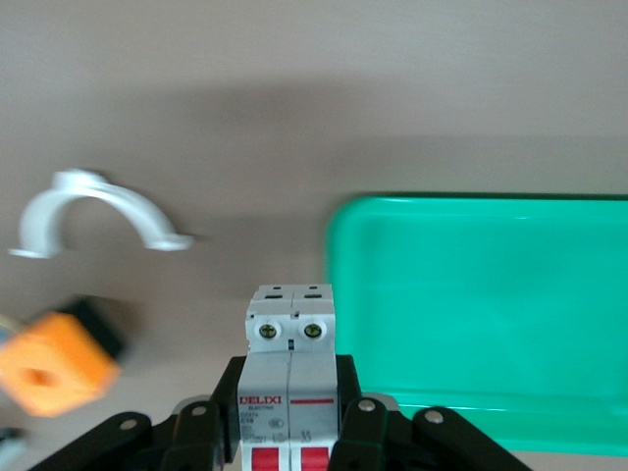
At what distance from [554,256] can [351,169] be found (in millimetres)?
192

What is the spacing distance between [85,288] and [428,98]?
36.0 cm

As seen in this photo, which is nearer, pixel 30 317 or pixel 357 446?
pixel 357 446

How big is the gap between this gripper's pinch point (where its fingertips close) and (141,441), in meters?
0.070

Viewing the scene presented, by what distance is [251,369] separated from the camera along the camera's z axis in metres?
0.143

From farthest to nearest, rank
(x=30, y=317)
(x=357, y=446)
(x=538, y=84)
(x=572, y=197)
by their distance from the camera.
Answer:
1. (x=30, y=317)
2. (x=572, y=197)
3. (x=538, y=84)
4. (x=357, y=446)

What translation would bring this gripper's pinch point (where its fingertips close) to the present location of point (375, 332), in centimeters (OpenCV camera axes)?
(6.8, 3.3, 20.6)

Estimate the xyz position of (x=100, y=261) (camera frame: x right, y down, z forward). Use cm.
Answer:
(-20.6, 2.3, 35.9)

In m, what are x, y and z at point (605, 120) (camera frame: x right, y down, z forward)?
(0.214, -0.087, 0.278)

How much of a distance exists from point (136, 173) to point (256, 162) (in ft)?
0.343

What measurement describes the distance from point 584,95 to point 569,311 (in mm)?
189

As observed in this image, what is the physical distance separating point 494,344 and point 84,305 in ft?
1.317

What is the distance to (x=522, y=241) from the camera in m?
0.321

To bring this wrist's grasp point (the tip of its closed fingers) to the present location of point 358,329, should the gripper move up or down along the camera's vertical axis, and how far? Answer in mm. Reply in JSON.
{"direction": "down", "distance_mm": 29}

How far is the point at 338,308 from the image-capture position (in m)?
0.343

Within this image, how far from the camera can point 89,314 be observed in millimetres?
371

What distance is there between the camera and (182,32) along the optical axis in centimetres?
27.6

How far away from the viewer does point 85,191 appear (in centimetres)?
31.1

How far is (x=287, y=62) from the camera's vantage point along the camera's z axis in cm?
27.8

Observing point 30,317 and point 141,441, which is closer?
point 141,441

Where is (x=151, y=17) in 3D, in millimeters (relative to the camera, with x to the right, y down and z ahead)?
(-119, -160, 273)

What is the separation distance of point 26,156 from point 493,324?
0.443 meters

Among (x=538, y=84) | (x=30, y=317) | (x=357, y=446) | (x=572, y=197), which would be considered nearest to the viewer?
(x=357, y=446)

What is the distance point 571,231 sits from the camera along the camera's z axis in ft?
1.031

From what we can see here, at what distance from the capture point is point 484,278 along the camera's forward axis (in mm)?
338

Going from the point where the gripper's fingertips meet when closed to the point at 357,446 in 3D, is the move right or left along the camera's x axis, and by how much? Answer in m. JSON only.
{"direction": "right", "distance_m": 0.021}

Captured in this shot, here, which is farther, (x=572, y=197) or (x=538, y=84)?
(x=572, y=197)
